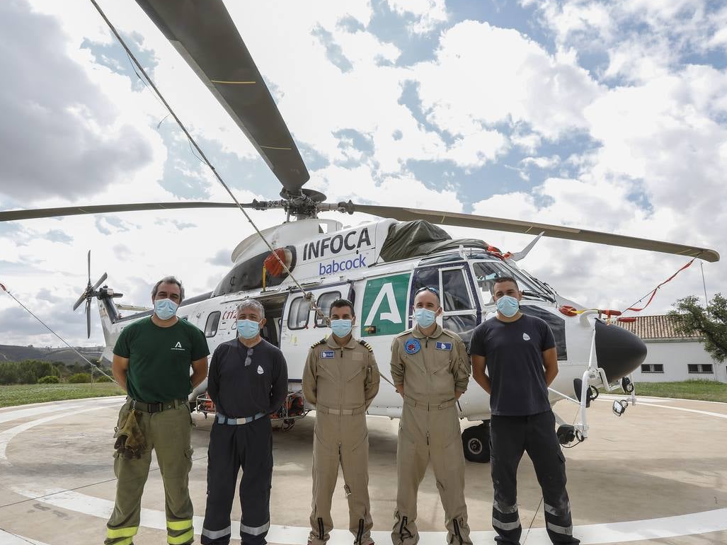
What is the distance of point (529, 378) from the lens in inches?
128

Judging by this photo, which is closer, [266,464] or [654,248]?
[266,464]

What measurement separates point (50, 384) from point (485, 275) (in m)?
26.4

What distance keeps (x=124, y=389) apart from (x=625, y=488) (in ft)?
17.0

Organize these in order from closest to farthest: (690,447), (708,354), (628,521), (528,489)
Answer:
(628,521) < (528,489) < (690,447) < (708,354)

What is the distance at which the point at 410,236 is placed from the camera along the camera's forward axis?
6488mm

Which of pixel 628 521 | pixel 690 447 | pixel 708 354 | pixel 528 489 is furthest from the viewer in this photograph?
pixel 708 354

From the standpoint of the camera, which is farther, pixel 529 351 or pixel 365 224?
pixel 365 224

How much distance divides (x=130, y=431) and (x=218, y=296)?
614cm

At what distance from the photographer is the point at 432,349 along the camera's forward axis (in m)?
3.46

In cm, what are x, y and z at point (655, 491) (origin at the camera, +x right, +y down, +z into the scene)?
(315, 237, 475)

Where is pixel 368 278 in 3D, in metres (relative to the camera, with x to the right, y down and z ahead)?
(0.07, 0.10, 6.38)

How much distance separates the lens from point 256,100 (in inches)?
191

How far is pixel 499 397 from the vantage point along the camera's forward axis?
329 centimetres

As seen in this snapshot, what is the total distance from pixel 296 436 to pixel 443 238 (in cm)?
466

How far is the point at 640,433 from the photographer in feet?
27.3

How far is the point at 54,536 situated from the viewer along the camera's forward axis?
3.55m

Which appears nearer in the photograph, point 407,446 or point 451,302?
point 407,446

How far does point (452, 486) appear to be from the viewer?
10.4 ft

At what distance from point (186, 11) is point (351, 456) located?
12.1 ft

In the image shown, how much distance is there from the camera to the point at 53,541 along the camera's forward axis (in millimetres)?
3460

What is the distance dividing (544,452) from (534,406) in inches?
13.6

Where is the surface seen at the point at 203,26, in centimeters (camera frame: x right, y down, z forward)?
(-131, -201, 370)
